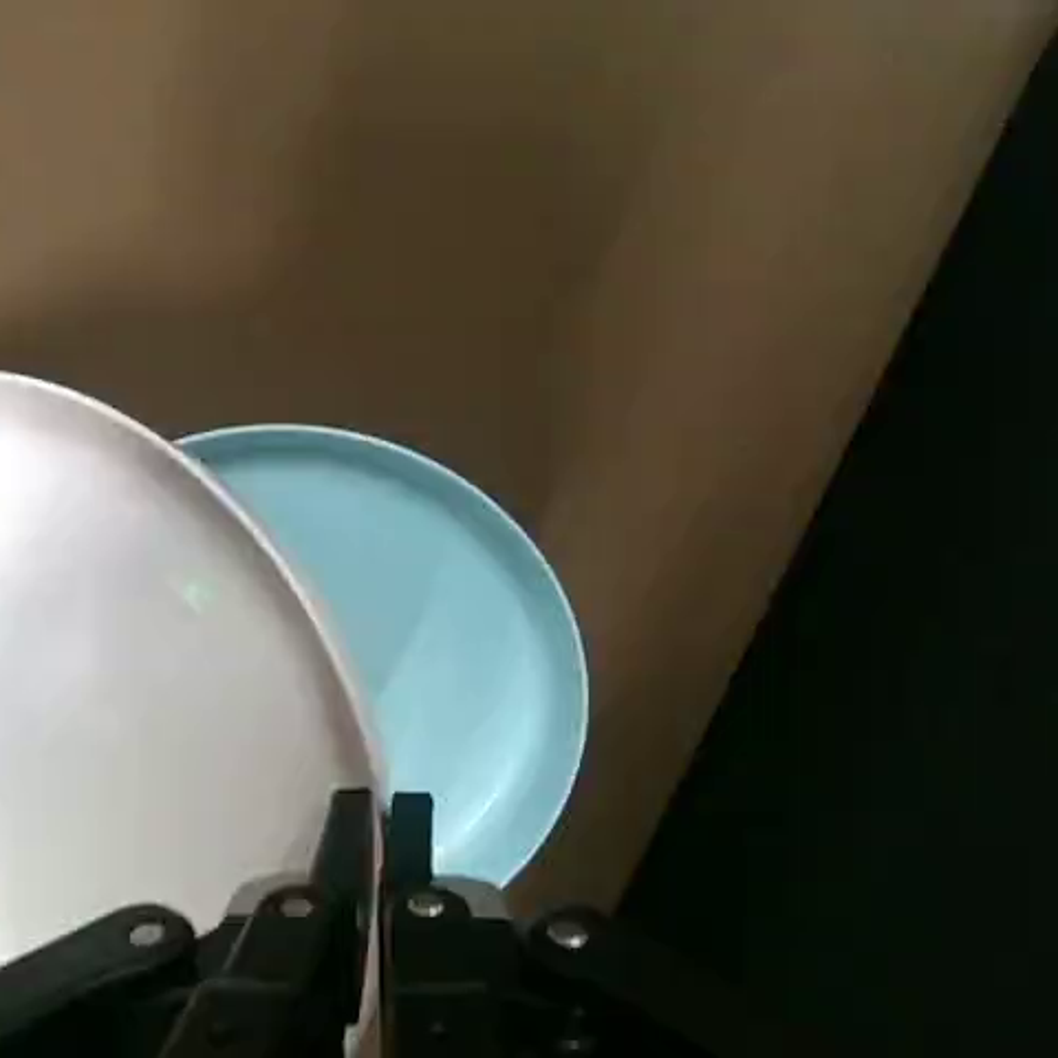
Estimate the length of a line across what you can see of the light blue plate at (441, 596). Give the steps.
Actual span ≈ 14.4 cm
Opposite edges: (317, 428), (554, 820)
Apparent span = √((554 - 317)² + (820 - 428)²) = 458 px
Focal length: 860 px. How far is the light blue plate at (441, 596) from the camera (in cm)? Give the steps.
Depth = focal length × actual span / apparent span = 860 × 14.4 / 458 = 27.0 cm
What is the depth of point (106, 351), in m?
0.252
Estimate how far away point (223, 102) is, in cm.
24.3
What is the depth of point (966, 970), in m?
0.535
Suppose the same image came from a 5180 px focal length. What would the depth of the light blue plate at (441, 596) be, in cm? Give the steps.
Depth = focal length × actual span / apparent span = 5180 × 14.4 / 458 = 162.9 cm
